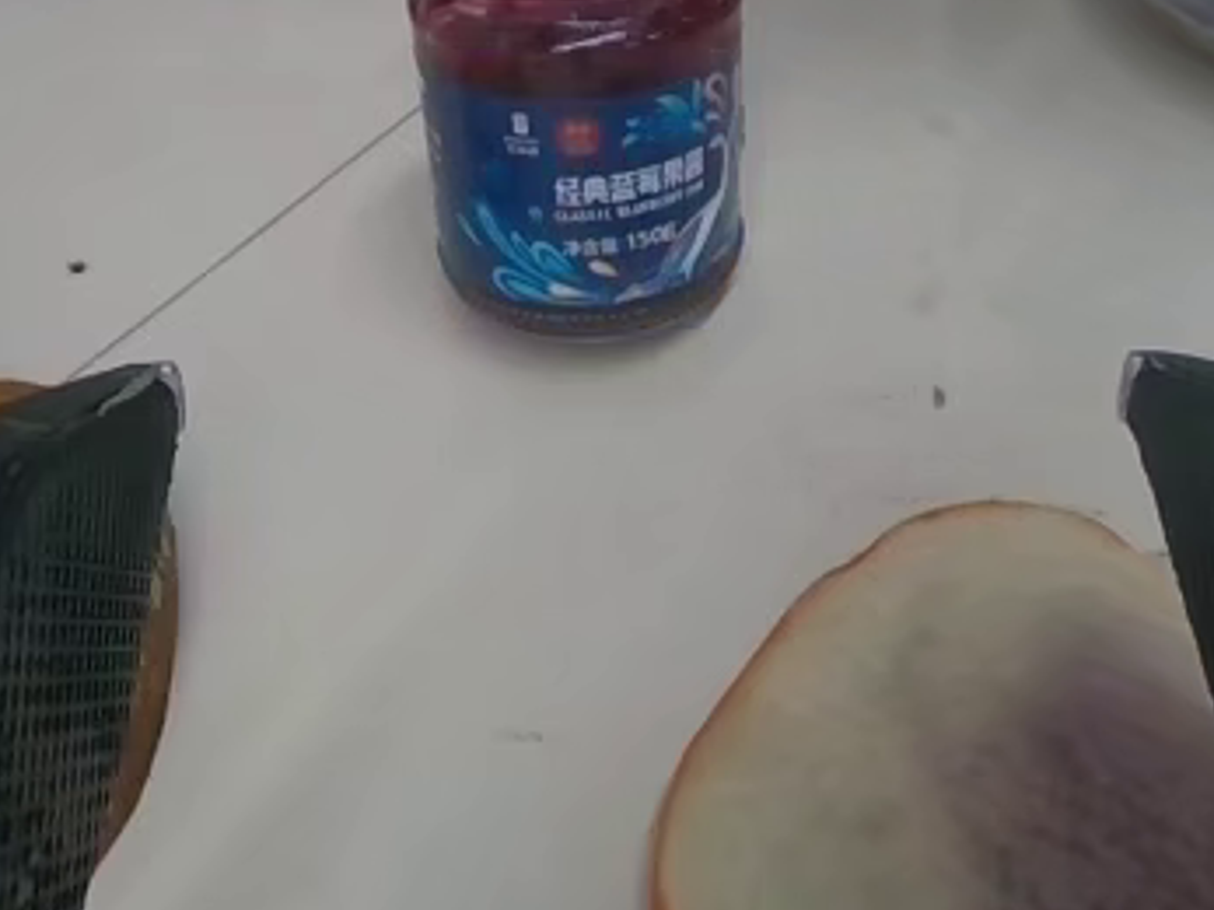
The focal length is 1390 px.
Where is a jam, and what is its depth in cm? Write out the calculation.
Position in the image: (579, 36)
Endpoints: (422, 82), (740, 78)
Apparent span = sqrt((740 - 422)^2 + (82 - 78)^2) = 318 px
Real span: about 5.3 cm
Depth = focal length * real span / apparent span = 1390 * 5.3 / 318 = 23.2 cm
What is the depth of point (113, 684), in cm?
8.7
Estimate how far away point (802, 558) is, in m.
0.22
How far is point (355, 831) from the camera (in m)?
0.20
